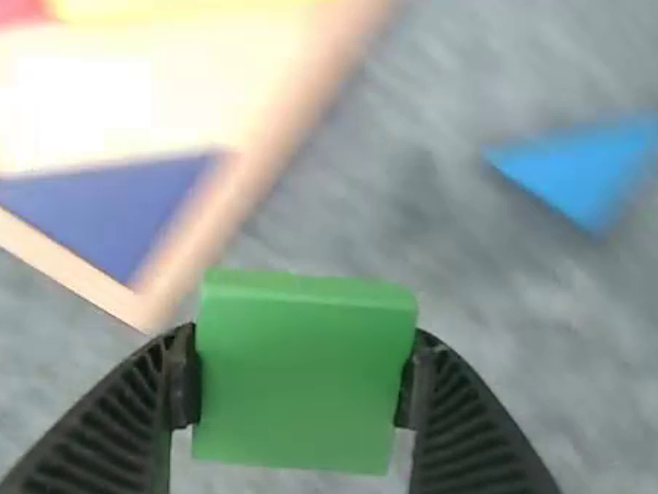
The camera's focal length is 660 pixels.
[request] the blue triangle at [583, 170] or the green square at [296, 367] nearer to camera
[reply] The green square.
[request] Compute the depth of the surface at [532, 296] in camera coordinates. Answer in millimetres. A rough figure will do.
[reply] Roughly 208 mm.
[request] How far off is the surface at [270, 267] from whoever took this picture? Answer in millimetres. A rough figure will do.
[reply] Roughly 198 mm.
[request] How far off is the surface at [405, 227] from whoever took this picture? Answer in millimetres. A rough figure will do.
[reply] Roughly 197 mm.
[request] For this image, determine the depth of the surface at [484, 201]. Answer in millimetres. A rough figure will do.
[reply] Roughly 196 mm.
